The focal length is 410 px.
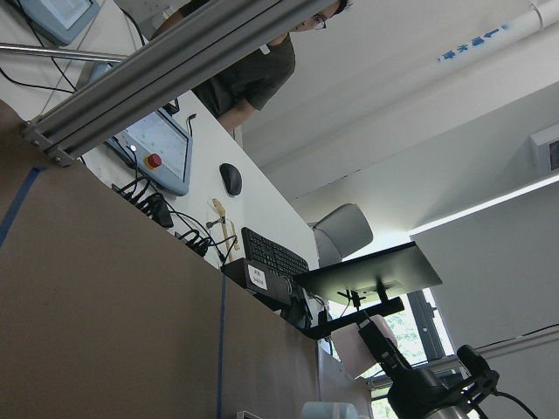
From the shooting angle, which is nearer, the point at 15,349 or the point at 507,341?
the point at 15,349

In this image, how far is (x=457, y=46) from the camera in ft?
7.920

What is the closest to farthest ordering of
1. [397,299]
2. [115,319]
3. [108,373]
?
[108,373] → [115,319] → [397,299]

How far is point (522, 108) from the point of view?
2101mm

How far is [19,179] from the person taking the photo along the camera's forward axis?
482 millimetres

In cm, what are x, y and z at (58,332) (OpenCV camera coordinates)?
(-24.7, 13.5, 45.3)

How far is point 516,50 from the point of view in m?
2.182

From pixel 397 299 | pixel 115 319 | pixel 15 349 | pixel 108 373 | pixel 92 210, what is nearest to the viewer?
pixel 15 349

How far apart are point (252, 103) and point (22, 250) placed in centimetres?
129.9

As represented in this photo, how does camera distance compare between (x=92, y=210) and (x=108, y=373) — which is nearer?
(x=108, y=373)

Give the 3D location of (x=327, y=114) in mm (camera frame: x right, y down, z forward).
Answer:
(297, -601, 2511)

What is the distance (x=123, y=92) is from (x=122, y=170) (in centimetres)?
37.7

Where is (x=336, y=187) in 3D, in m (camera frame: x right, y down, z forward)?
(0.340, -0.147, 2.431)

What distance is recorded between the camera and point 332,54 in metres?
2.545

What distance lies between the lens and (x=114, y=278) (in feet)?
1.825

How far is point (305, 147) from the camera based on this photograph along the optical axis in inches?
103.45

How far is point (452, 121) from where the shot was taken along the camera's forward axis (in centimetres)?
218.8

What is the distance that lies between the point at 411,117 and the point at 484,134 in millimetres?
397

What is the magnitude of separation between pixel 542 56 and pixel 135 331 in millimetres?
2390

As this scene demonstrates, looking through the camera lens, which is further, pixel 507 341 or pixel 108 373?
pixel 507 341

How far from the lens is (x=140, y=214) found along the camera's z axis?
655 millimetres

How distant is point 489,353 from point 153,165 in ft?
3.480

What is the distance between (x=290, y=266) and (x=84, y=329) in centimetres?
93.3
